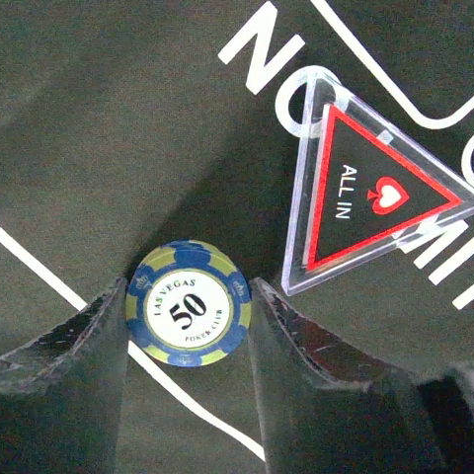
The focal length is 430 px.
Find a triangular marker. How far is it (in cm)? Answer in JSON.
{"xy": [379, 195], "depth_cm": 13.4}
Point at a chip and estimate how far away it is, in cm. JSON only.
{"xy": [188, 298], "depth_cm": 13.2}
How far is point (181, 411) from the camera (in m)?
0.164
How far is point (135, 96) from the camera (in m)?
0.136
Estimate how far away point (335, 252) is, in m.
0.139
